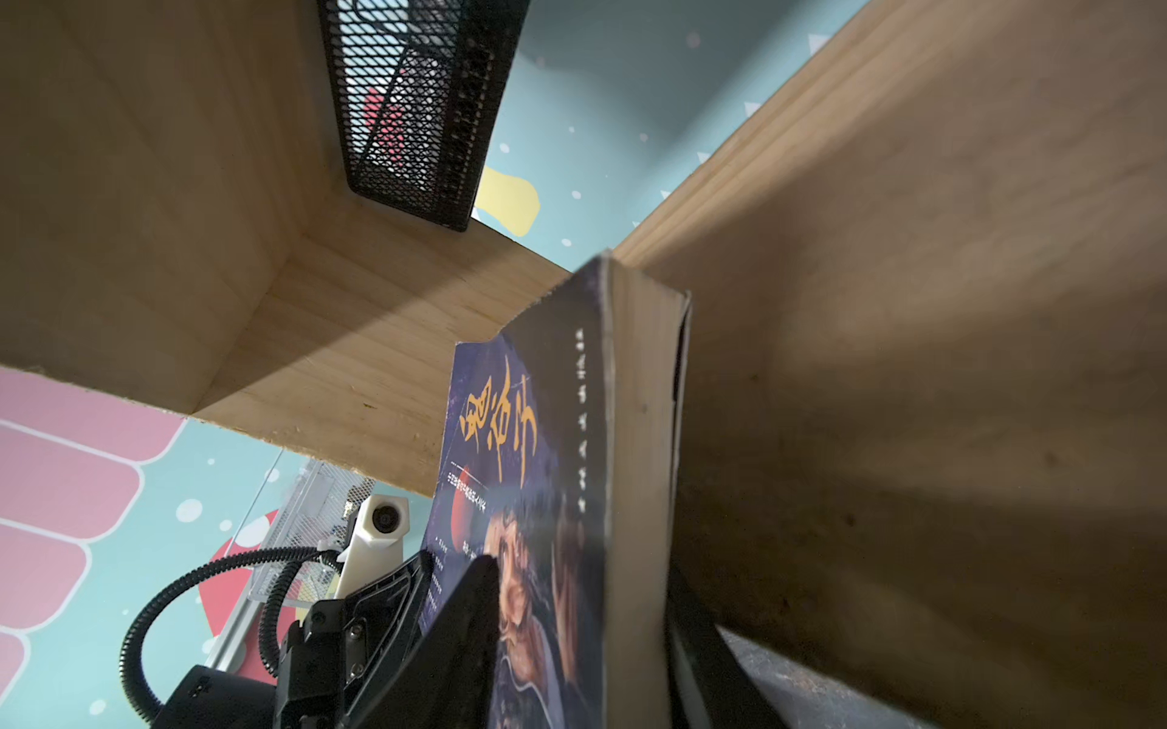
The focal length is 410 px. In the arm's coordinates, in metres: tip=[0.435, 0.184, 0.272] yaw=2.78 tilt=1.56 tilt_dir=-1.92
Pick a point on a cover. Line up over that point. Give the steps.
Cover: pixel (520, 497)
Going straight down, the gripper lands at: (568, 581)
Gap right in the picture ≈ 0.000 m
Gap up in the picture ≈ 0.018 m
Picture right, in the arm's axes = (cos(yaw), sin(yaw)) = (cos(2.78), sin(2.78)) = (-0.935, 0.354)
Picture up, in the arm's axes = (-sin(yaw), cos(yaw)) = (-0.354, -0.935)
Move = gap right × picture right + gap up × picture up = 0.000 × (-0.935, 0.354) + 0.018 × (-0.354, -0.935) = (-0.006, -0.017) m
Target = tip + move = (0.435, 0.184) + (-0.006, -0.017) = (0.429, 0.167) m
Length of the move = √((-0.006)² + (-0.017)²) = 0.018 m
Lined up before moving (within 0.02 m)? 0.018 < 0.02, so yes
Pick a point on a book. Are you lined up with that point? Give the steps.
Book: pixel (557, 477)
Going straight down, the gripper lands at: (568, 581)
Gap right in the picture ≈ 0.020 m, ignoring height (the point only appears left of the landing spot because of the viewpoint)
Gap up in the picture ≈ 0.006 m
Picture right, in the arm's axes = (cos(yaw), sin(yaw)) = (cos(2.78), sin(2.78)) = (-0.935, 0.354)
Picture up, in the arm's axes = (-sin(yaw), cos(yaw)) = (-0.354, -0.935)
Move = gap right × picture right + gap up × picture up = 0.020 × (-0.935, 0.354) + 0.006 × (-0.354, -0.935) = (-0.021, 0.001) m
Target = tip + move = (0.435, 0.184) + (-0.021, 0.001) = (0.414, 0.185) m
Length of the move = √((-0.021)² + 0.001²) = 0.021 m
Lined up (within 0.02 m)? 0.021 ≥ 0.02, so no
